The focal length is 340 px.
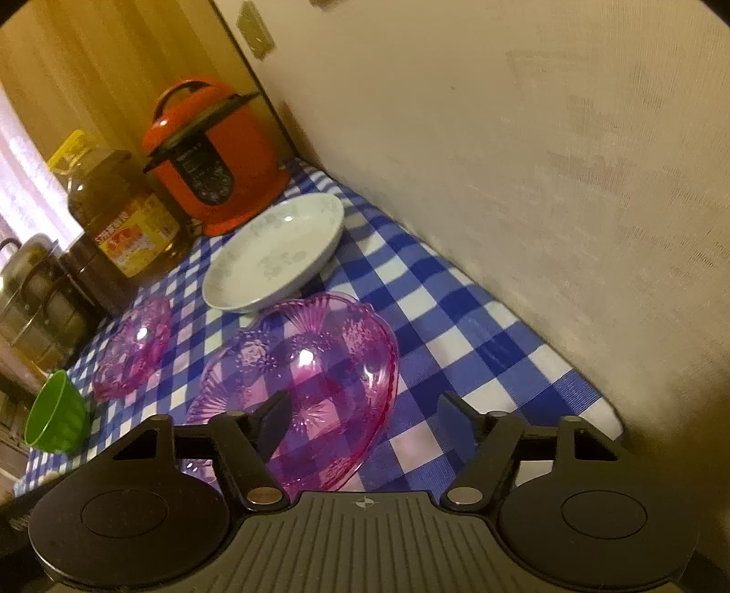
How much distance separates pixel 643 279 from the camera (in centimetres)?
10.5

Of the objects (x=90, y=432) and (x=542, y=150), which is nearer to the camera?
(x=542, y=150)

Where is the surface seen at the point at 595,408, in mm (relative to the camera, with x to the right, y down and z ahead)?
(147, 58, 174)

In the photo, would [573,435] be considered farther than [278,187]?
No

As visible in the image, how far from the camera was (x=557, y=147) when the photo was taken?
0.112 meters

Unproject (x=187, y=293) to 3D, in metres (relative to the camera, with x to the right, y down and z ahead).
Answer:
(-0.285, -0.036, 0.503)

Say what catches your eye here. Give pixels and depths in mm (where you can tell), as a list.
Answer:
- oil bottle (119, 214): 487 mm
- green bowl (54, 419)
- red pressure cooker (214, 154): 468 mm
- white plate (278, 255): 431 mm

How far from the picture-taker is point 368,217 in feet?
1.347

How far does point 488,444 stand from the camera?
7.6cm

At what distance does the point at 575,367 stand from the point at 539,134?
0.502 feet

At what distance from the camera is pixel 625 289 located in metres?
0.119

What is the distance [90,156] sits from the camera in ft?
1.436

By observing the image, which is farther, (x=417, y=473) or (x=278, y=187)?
(x=278, y=187)

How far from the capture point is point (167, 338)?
44.0 centimetres

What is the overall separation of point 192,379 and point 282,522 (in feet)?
1.166

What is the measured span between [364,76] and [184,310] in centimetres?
41.2

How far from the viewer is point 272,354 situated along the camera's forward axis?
1.051 ft

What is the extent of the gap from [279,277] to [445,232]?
0.205 metres
